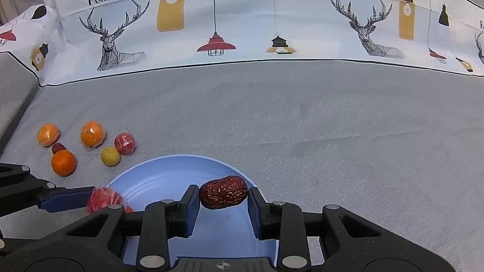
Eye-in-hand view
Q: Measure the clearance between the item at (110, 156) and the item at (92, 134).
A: 0.030 m
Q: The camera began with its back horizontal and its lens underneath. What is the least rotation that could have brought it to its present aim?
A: 42 deg
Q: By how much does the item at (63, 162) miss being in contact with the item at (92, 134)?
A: 0.026 m
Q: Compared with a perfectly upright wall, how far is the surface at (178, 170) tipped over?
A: 47 deg
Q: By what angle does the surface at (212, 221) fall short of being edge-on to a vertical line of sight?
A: 88 deg
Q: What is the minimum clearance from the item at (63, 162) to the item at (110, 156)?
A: 0.044 m
